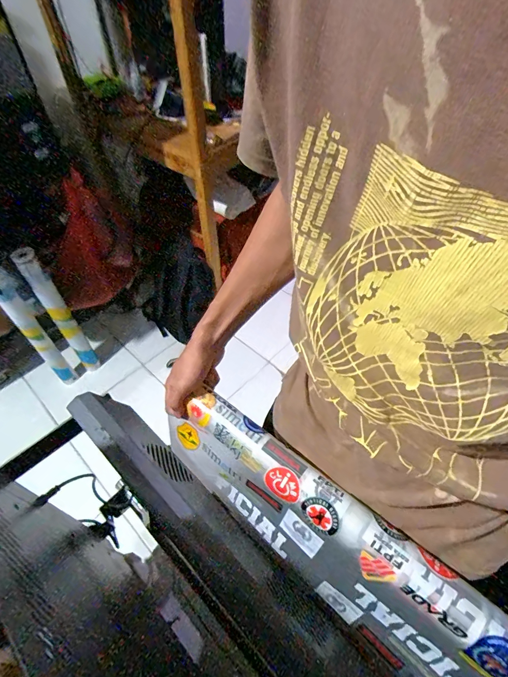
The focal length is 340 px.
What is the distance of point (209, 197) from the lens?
1.218m

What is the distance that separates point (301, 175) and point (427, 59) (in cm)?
9.1

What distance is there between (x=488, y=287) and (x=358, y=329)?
10.2 centimetres

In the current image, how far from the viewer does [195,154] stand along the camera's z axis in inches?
42.88

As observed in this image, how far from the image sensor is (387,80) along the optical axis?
175 mm

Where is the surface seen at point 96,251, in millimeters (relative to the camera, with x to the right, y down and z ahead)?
(-564, -310, 1207)

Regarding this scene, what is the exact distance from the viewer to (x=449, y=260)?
20.3cm

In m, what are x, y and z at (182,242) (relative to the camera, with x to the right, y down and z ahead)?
(-0.306, -0.408, 1.435)

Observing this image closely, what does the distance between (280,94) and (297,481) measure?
0.393m

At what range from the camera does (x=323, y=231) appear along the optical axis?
9.79 inches

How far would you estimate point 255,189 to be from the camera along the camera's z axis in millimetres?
1397

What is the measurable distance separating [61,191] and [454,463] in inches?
48.64

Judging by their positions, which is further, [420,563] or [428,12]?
[420,563]

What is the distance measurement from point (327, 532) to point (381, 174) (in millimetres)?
387

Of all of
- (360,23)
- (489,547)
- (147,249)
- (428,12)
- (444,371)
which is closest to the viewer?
(428,12)

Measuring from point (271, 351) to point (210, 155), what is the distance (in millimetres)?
790

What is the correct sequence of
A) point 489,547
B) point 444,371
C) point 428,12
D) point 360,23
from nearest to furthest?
point 428,12 < point 360,23 < point 444,371 < point 489,547

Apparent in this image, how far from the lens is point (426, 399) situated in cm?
28.0

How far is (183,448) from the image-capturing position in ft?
1.757

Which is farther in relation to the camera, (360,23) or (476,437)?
(476,437)

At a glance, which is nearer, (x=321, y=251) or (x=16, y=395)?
(x=321, y=251)

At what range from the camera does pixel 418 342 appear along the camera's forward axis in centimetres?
25.9

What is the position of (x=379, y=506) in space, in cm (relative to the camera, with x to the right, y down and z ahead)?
(16.0, 21.5, 43.4)
